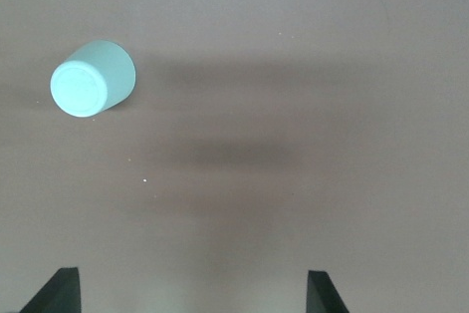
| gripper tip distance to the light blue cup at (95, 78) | 0.260 metres. |
